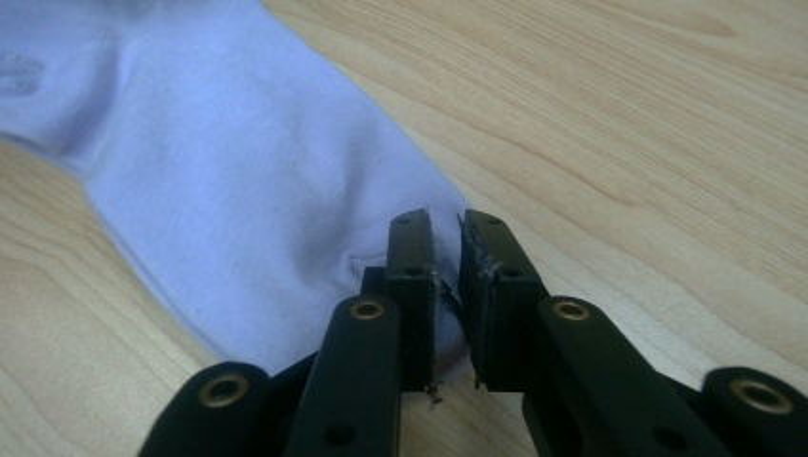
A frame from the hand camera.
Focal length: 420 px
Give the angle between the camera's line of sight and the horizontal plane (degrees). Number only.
67

